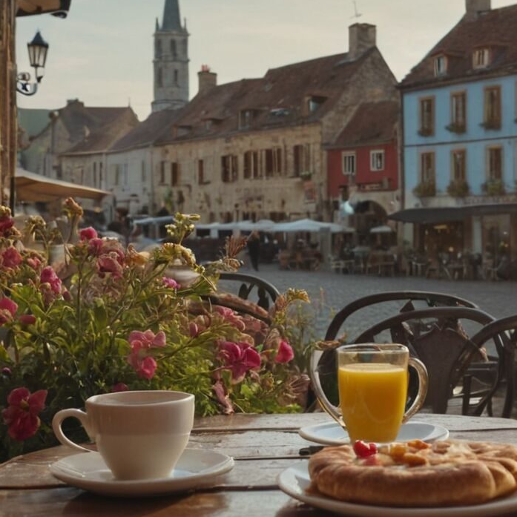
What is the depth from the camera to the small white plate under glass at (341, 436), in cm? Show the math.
Edges: (298, 434), (449, 432)
Real size parallel to the image plane ~ 31.3 cm
Apparent size = sqrt((449 - 298)**2 + (434 - 432)**2) = 151 px
Focal length ~ 1030 px
Distance = focal length * real size / apparent size = 1030 * 31.3 / 151 = 213.5 cm
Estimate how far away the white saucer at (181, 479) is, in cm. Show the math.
Edges: (50, 473), (235, 465)
Real size parallel to the image plane ~ 31.6 cm
Apparent size = sqrt((235 - 50)**2 + (473 - 465)**2) = 185 px
Distance = focal length * real size / apparent size = 1030 * 31.6 / 185 = 175.9 cm
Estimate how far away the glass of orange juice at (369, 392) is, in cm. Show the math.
Edges: (310, 379), (428, 380)
Real size parallel to the image plane ~ 23.7 cm
Apparent size = sqrt((428 - 310)**2 + (380 - 379)**2) = 118 px
Distance = focal length * real size / apparent size = 1030 * 23.7 / 118 = 206.9 cm
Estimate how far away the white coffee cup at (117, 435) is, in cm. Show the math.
Edges: (51, 425), (194, 425)
Real size parallel to the image plane ~ 23.7 cm
Apparent size = 194 - 51 = 143 px
Distance = focal length * real size / apparent size = 1030 * 23.7 / 143 = 170.7 cm
